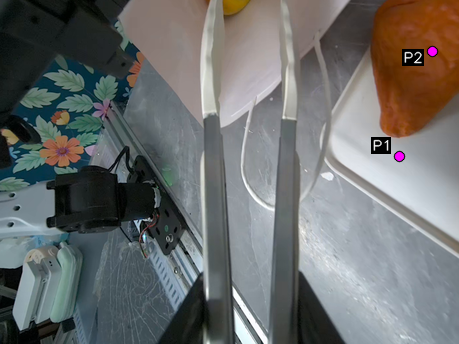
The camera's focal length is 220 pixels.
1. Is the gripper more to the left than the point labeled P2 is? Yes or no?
yes
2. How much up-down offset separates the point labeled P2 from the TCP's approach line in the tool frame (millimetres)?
up by 79
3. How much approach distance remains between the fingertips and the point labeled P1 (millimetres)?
120
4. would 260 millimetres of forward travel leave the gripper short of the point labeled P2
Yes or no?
no
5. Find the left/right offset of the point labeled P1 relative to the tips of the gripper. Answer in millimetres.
right by 140
